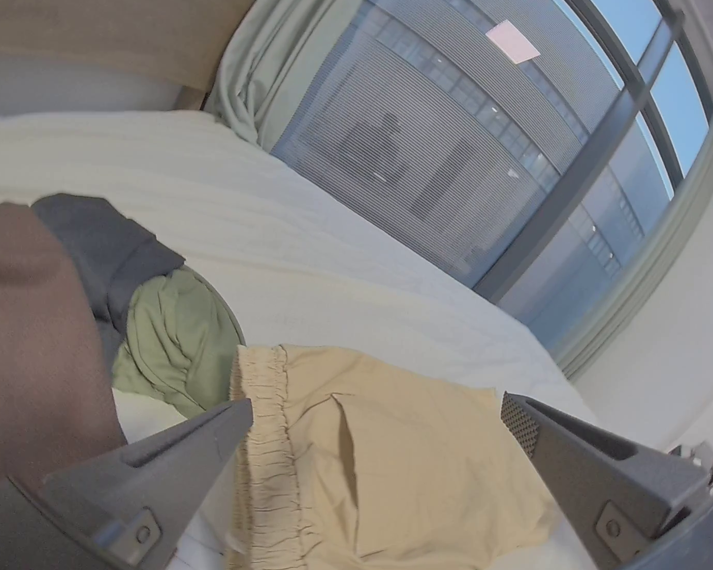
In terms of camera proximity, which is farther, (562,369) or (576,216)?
(562,369)

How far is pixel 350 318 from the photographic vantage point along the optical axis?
1.295 feet

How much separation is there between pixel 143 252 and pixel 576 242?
177.3 centimetres

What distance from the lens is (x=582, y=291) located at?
1.378 metres

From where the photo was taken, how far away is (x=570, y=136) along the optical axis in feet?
3.372

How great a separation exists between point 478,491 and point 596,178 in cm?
153.5

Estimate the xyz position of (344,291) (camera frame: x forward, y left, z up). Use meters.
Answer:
(0.451, 0.020, -0.011)

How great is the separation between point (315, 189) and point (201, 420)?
936 millimetres

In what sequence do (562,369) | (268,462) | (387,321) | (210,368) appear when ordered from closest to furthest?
1. (268,462)
2. (210,368)
3. (387,321)
4. (562,369)

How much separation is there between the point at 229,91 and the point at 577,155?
167.8cm

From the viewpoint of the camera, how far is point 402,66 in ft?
2.878

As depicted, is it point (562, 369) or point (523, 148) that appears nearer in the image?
point (523, 148)

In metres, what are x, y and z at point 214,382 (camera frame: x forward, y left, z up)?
(0.174, 0.101, -0.070)

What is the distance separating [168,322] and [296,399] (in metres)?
0.106

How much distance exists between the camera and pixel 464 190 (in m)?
1.166

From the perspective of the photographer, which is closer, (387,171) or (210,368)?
(210,368)

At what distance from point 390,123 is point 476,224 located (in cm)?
66.0

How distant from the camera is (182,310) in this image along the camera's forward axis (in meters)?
0.182

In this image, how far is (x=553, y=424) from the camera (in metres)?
0.060

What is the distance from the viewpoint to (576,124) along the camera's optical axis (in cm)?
99.0

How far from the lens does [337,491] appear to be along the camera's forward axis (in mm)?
149

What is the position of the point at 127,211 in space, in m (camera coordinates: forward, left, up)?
(0.255, 0.274, 0.083)

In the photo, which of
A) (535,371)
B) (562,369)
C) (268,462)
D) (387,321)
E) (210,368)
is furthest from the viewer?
(562,369)
